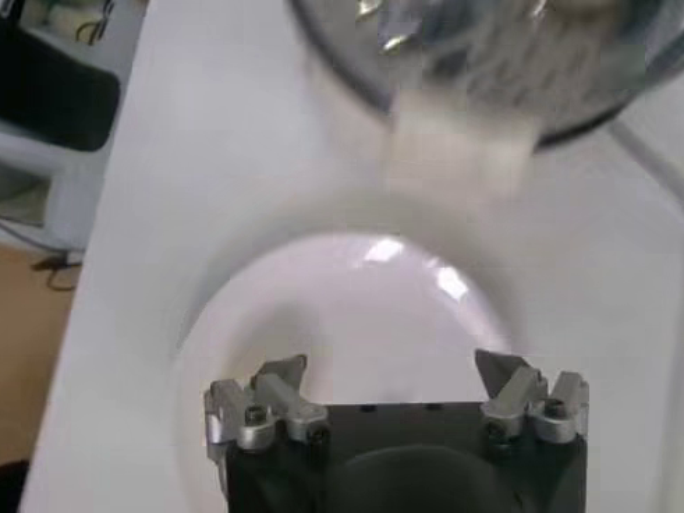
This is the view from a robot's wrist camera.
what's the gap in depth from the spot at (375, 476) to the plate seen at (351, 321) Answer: That's about 30.7 centimeters.
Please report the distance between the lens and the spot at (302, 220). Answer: Roughly 44.0 centimeters.
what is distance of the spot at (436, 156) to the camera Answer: The depth is 26.4 centimeters.
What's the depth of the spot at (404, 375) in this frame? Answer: Estimated at 43.0 centimeters.
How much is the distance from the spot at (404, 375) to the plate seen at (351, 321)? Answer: 7.2 centimeters
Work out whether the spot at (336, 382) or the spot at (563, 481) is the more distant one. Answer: The spot at (336, 382).
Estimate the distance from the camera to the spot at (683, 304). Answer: Maybe 45.0 centimeters.
